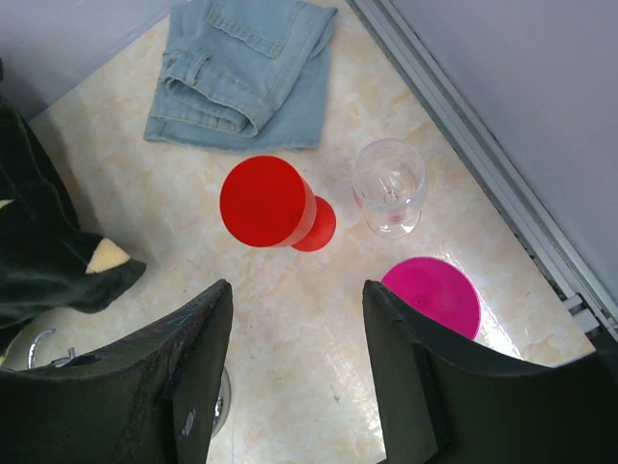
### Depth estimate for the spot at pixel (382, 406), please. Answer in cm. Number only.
12

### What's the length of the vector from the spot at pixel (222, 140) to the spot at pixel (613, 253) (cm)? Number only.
49

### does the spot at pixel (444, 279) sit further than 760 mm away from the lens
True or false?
false

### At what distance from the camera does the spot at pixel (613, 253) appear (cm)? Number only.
40

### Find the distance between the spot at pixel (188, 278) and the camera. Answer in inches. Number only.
21

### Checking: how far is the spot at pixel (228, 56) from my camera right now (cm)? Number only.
51

